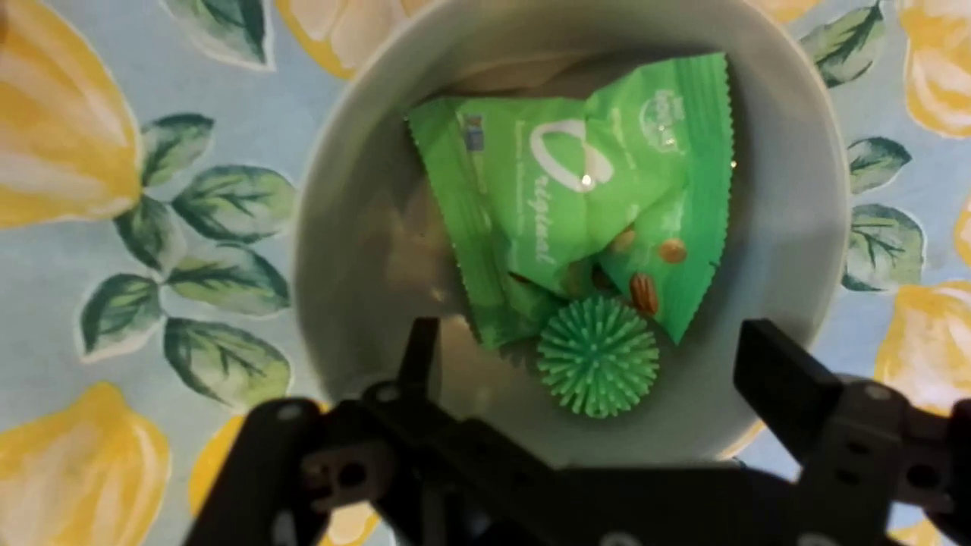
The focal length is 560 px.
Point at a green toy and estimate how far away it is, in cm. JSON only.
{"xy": [598, 356], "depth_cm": 17.1}
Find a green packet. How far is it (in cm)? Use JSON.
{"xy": [576, 198], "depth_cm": 15.9}
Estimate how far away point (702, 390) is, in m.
0.173
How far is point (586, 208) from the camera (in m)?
0.161
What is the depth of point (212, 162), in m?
0.175
